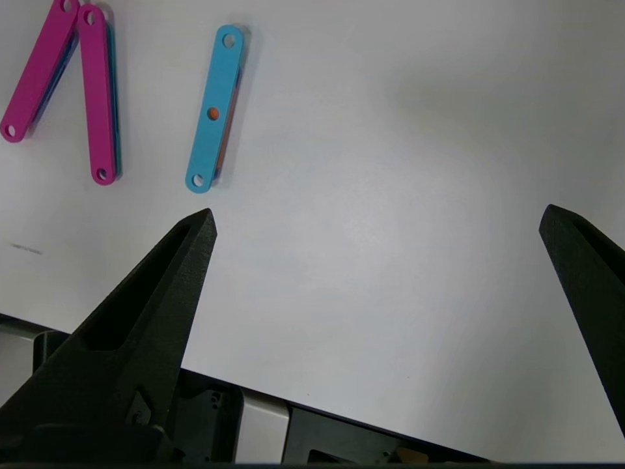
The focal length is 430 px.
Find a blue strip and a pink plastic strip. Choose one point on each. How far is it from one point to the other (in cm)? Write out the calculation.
Blue strip: at (228, 56), depth ≈ 28.9 cm
Pink plastic strip: at (57, 30), depth ≈ 30.9 cm
Difference across the image ≈ 13.5 cm
Depth difference = 30.9 - 28.9 = 2.0 cm
Total distance = sqrt(difference across the image^2 + depth difference^2) = sqrt(13.5^2 + 2.0^2) = 13.6 cm
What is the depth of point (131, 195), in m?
0.345
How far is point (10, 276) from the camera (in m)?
0.391
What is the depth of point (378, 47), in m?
0.282
